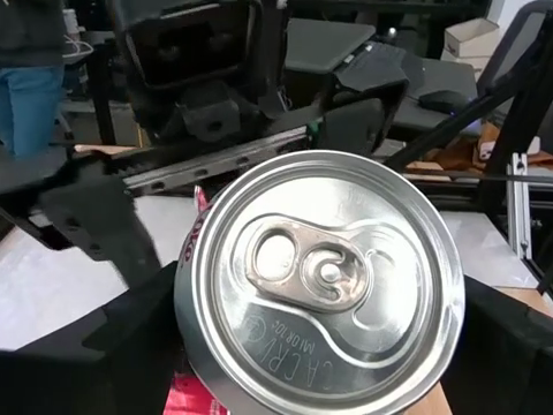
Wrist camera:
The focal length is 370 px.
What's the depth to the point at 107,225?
145 millimeters
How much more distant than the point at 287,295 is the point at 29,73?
1277 millimeters
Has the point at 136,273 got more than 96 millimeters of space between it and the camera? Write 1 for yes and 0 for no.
1
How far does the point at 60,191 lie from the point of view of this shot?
132 millimeters
